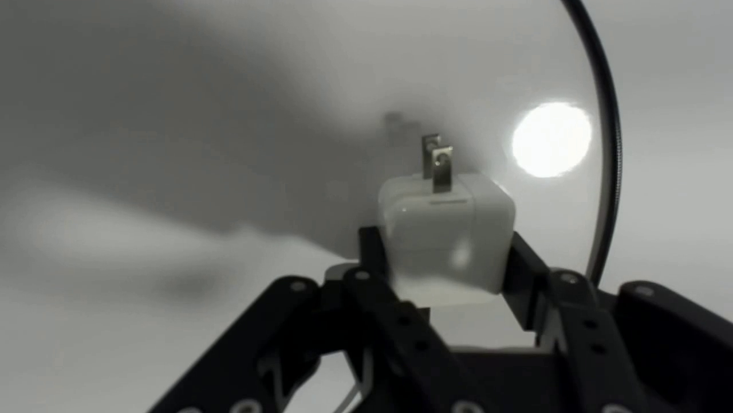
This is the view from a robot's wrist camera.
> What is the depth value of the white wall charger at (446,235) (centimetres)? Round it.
14
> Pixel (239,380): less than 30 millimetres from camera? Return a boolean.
False
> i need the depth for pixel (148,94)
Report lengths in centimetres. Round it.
15
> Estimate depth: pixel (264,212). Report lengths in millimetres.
169
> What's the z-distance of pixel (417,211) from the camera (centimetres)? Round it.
14
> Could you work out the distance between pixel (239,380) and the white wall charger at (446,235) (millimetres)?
81
